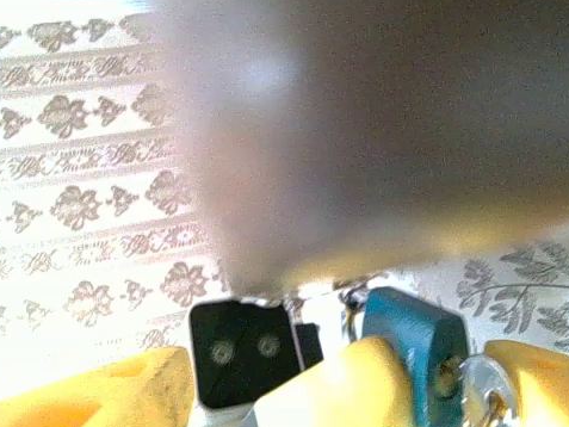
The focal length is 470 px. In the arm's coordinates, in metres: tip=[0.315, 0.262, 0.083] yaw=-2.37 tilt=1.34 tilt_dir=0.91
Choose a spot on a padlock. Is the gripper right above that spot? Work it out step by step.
Padlock: pixel (414, 359)
Spot straight below the gripper: (374, 354)
Gap right in the image: about 0.004 m
Gap up in the image: about 0.001 m
Image right, in the arm's axes = (cos(yaw), sin(yaw)) = (cos(-2.37), sin(-2.37)) = (-0.717, -0.697)
Image up, in the arm's axes = (-sin(yaw), cos(yaw)) = (0.697, -0.717)
Move = gap right * image right + gap up * image up = 0.004 * (-0.717, -0.697) + 0.001 * (0.697, -0.717) = (-0.002, -0.004) m
New position = tip + move = (0.315, 0.262) + (-0.002, -0.004) = (0.313, 0.258) m
Length of the move = sqrt((-0.002)^2 + (-0.004)^2) = 0.004 m
Lined up (within 0.02 m)? 0.004 < 0.02, so yes
